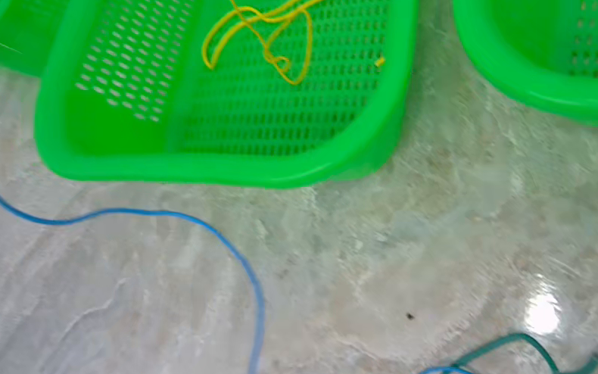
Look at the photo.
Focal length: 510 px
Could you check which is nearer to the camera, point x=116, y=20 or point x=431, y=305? Point x=431, y=305
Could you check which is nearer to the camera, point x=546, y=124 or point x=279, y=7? Point x=546, y=124
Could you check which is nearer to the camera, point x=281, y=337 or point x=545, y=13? Point x=545, y=13
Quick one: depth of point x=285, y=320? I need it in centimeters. 34.1 cm
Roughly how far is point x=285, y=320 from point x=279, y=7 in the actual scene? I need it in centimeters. 22.9 cm
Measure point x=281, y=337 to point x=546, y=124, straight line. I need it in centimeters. 20.7 cm
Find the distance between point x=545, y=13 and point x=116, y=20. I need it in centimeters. 31.0 cm
